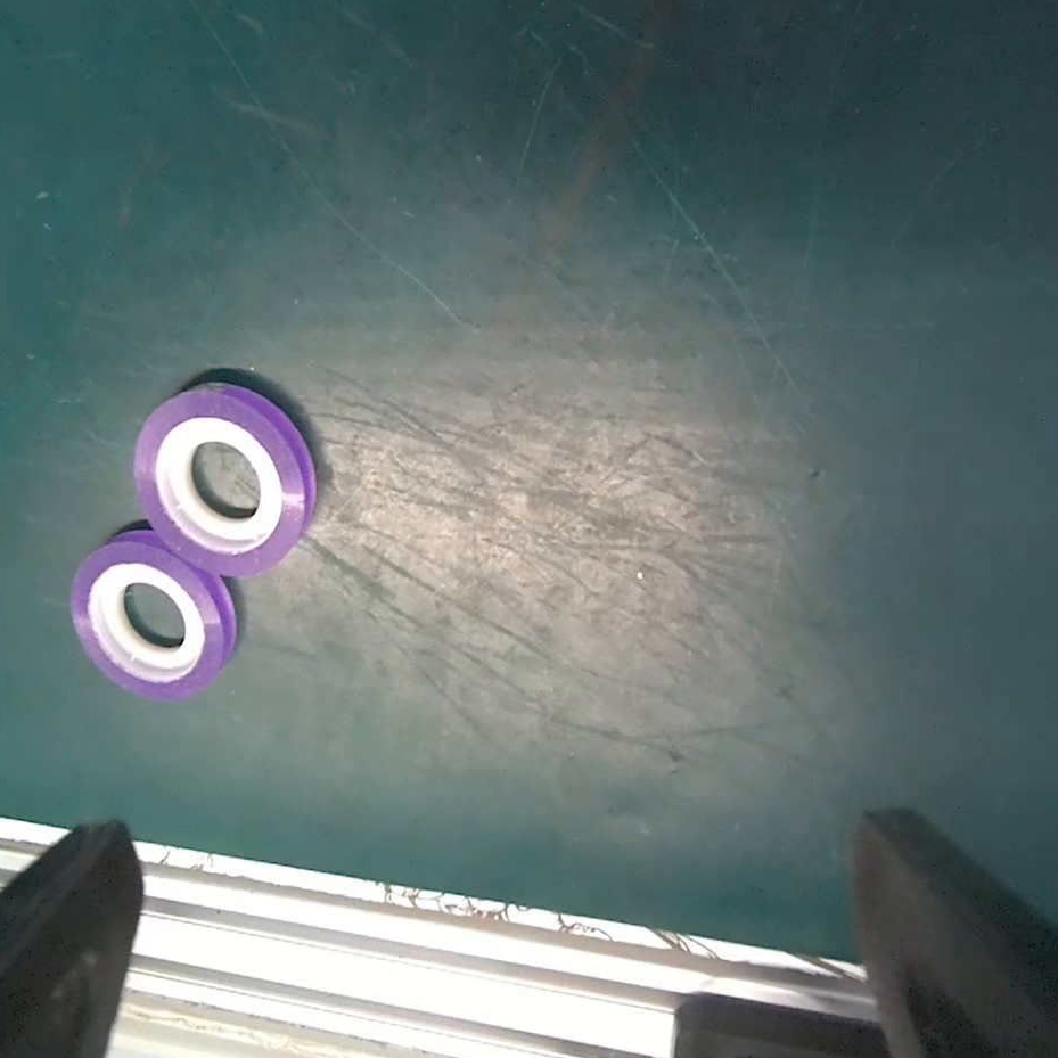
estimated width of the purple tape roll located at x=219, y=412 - 0.054 meters
